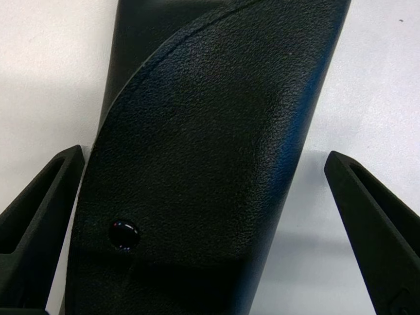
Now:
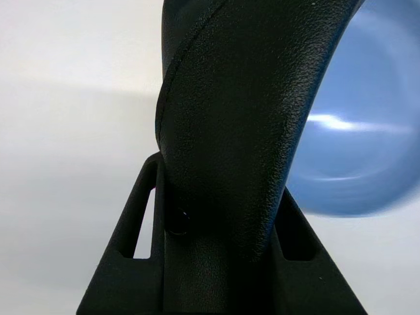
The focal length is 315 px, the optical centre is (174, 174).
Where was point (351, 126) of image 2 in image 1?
out of view
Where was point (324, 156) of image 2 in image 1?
out of view
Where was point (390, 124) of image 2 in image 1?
out of view
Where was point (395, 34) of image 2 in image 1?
out of view
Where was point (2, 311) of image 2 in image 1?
out of view
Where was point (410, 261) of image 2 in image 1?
out of view
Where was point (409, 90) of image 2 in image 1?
out of view
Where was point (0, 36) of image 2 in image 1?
out of view
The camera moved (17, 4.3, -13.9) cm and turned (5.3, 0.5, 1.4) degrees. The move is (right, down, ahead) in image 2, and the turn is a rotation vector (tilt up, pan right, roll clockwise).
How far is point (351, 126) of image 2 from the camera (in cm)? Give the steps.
In image 1: out of view, so can't triangulate
Depth ≈ 31.4 cm
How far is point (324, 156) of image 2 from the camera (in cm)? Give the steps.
In image 1: out of view, so can't triangulate
Depth ≈ 31.3 cm
